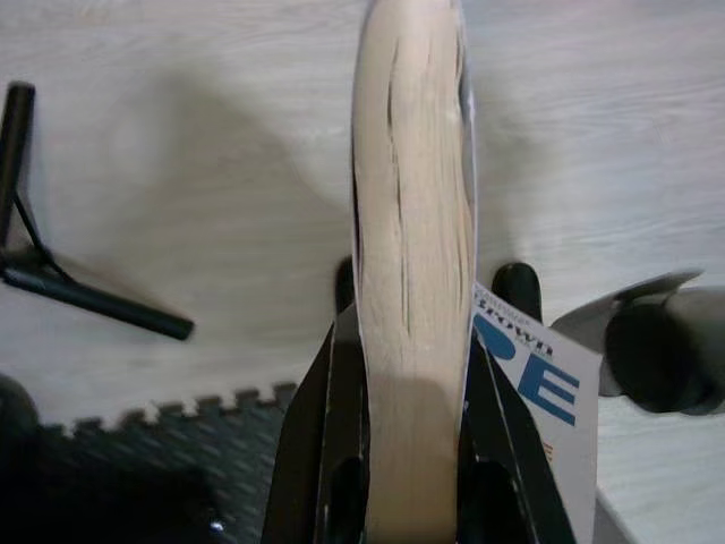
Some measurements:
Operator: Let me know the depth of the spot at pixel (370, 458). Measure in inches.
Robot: ~2.6 inches
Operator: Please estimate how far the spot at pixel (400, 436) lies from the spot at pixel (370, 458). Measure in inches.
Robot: ~0.2 inches
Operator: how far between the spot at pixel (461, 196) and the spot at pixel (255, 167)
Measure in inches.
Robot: ~23.4 inches
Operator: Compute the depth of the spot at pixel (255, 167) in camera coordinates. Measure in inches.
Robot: ~24.7 inches
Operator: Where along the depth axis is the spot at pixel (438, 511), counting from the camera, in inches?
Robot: ~2.6 inches
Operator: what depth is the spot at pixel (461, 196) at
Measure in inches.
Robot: ~2.7 inches
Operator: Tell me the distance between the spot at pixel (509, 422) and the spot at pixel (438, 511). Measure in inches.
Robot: ~0.6 inches
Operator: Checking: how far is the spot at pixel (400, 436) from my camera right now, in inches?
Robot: ~2.6 inches
